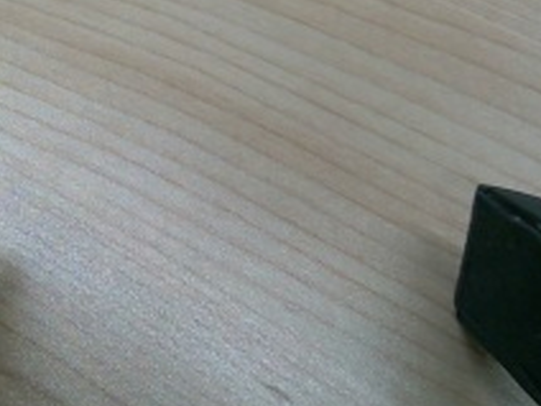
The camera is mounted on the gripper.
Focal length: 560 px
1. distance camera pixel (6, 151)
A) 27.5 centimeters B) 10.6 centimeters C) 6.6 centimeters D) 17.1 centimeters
B
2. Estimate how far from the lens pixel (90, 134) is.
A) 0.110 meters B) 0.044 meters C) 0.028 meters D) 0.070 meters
A
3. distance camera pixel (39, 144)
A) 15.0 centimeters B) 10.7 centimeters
B
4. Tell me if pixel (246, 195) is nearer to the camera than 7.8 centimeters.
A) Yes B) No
B
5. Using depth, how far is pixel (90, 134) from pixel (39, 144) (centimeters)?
1.1 centimeters
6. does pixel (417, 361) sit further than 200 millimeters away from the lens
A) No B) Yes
A
